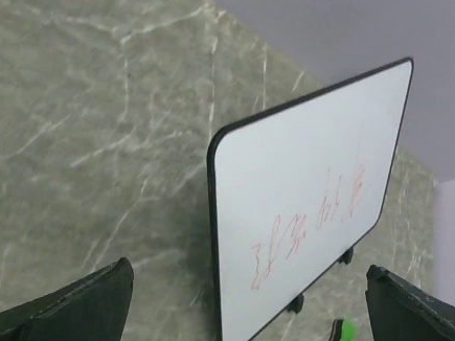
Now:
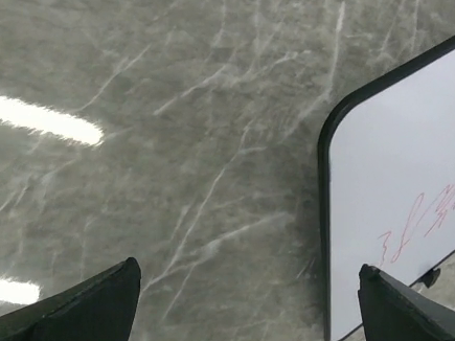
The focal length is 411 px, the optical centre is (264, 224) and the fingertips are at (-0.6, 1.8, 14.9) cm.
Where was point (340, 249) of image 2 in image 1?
[225, 252]
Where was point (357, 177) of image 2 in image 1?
[232, 188]
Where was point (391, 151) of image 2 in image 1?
[253, 173]
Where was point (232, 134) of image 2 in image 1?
[134, 186]
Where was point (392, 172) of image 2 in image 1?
[256, 190]
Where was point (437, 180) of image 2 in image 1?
[288, 207]
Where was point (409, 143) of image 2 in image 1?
[264, 171]
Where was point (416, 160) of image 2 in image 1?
[271, 186]
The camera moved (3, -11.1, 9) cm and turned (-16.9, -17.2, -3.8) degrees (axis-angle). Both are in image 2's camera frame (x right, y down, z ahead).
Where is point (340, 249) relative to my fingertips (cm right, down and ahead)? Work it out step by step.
Match in image 1: (225, 252)
Lens distortion: small
Without the rotation = (225, 252) rotated by (16.9, 17.2, 3.8) degrees = (353, 129)
Shift in y = 129 - 249 = -120 px
Pixels from centre = 129 - 224 = -95 px
Depth = (focal length × move down - pixels from centre × move ahead) / shift = (411 × (-11.1) - (-95) × 9) / (-120) = (-4562.1 - (-855)) / (-120) = -3707.1 / (-120) = 30.9 cm
Right of the camera = (x - centre x) × depth / focal length = (340 - 264) × 30.9 / 411 = 5.7 cm
Down from the camera = (y - centre y) × depth / focal length = (249 - 224) × 30.9 / 411 = 1.9 cm
From the fingertips = (right, down, depth) - fingertips = (5.7, 1.9, 30.9) - (-0.6, 1.8, 14.9) = (6.3, 0.1, 16.0) cm
Between the fingers? no
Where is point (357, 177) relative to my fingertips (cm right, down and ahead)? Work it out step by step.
Match in image 1: (232, 188)
Lens distortion: small
Without the rotation = (232, 188) rotated by (16.9, 17.2, 3.8) degrees = (367, 57)
Shift in y = 57 - 177 = -120 px
Pixels from centre = 57 - 224 = -167 px
Depth = (focal length × move down - pixels from centre × move ahead) / shift = (411 × (-11.1) - (-167) × 9) / (-120) = (-4562.1 - (-1503)) / (-120) = -3059.1 / (-120) = 25.5 cm
Right of the camera = (x - centre x) × depth / focal length = (357 - 264) × 25.5 / 411 = 5.8 cm
Down from the camera = (y - centre y) × depth / focal length = (177 - 224) × 25.5 / 411 = -2.9 cm
From the fingertips = (right, down, depth) - fingertips = (5.8, -2.9, 25.5) - (-0.6, 1.8, 14.9) = (6.4, -4.7, 10.6) cm
Between the fingers? no
